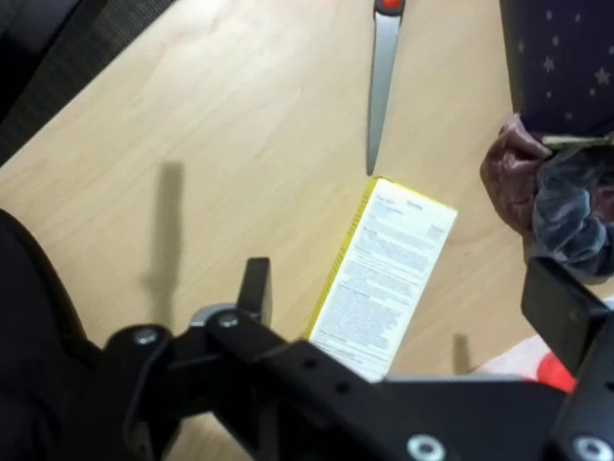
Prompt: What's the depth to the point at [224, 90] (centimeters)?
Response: about 29.1 cm

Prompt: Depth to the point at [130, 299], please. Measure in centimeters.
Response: about 29.7 cm

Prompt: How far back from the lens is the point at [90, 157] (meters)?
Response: about 0.291 m

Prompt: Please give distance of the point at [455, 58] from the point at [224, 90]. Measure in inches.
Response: about 5.7 in

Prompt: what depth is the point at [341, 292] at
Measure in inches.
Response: about 10.7 in

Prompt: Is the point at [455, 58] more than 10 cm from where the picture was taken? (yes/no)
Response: yes

